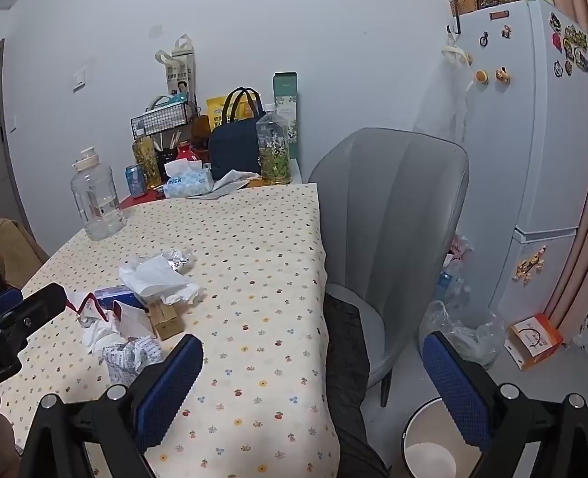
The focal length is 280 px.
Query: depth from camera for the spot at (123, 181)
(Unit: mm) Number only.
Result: 1177
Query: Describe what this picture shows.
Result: A gripper reaches into a room with a cluttered table under a patterned cloth, a chair beside it, and a refrigerator decorated with magnets on the right.
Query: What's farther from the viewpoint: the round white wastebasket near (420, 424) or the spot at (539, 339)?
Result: spot at (539, 339)
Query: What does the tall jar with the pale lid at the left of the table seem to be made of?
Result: It seems to be made of clear glass or plastic.
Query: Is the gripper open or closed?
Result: The gripper is open, with its two blue-padded fingers wide apart.
